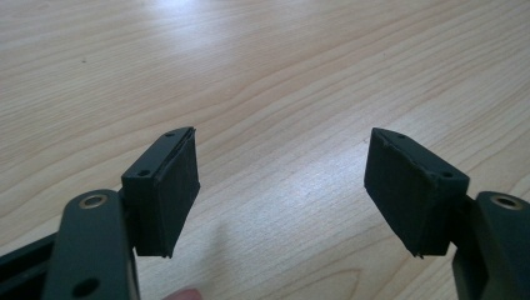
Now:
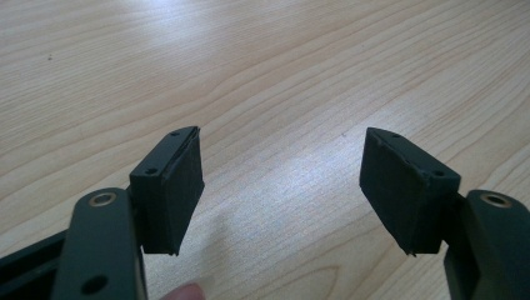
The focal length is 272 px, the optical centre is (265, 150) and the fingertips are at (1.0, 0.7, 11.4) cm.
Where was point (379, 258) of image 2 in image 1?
[401, 263]
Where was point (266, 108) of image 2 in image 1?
[289, 112]
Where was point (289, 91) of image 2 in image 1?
[311, 97]
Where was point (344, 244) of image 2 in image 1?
[366, 248]
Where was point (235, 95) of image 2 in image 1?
[259, 100]
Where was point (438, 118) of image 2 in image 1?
[460, 127]
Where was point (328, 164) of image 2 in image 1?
[349, 169]
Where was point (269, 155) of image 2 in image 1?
[292, 158]
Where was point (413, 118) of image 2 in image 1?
[434, 126]
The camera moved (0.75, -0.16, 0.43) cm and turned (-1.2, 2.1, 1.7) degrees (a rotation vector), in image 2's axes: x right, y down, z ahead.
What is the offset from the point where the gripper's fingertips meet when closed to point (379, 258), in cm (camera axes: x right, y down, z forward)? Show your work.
Match in image 1: (401, 263)
Lens distortion: small
With the camera's turn undone = (401, 263) rotated by (1.2, -2.1, -1.7) degrees = (391, 251)
Shift in x = 391 − 379 = 12 px
Pixels from centre = 391 − 265 = 126 px
Depth = (focal length × move right − pixels from centre × move ahead) / shift = (272 × 0.75 − 126 × 0.43) / 12 = (204 − 54.18) / 12 = 149.82 / 12 = 12.5 cm
Right of the camera = (x − centre x) × depth / focal length = (379 − 265) × 12.5 / 272 = 5.2 cm
Down from the camera = (y − centre y) × depth / focal length = (258 − 150) × 12.5 / 272 = 5.0 cm
From the fingertips = (right, down, depth) − fingertips = (5.2, 5.0, 12.5) − (1.0, 0.7, 11.4) = (4.2, 4.3, 1.1) cm
Would closing now pinch that exact spot? no
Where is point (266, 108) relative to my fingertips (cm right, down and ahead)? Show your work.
Match in image 1: (289, 112)
Lens distortion: small
With the camera's turn undone = (289, 112) rotated by (1.2, -2.1, -1.7) degrees = (278, 106)
Shift in x = 278 − 266 = 12 px
Pixels from centre = 278 − 265 = 13 px
Depth = (focal length × move right − pixels from centre × move ahead) / shift = (272 × 0.75 − 13 × 0.43) / 12 = (204 − 5.59) / 12 = 198.41 / 12 = 16.5 cm
Right of the camera = (x − centre x) × depth / focal length = (266 − 265) × 16.5 / 272 = 0.1 cm
Down from the camera = (y − centre y) × depth / focal length = (108 − 150) × 16.5 / 272 = -2.5 cm
From the fingertips = (right, down, depth) − fingertips = (0.1, -2.5, 16.5) − (1.0, 0.7, 11.4) = (-0.9, -3.2, 5.1) cm
Would closing now pinch that exact spot? no
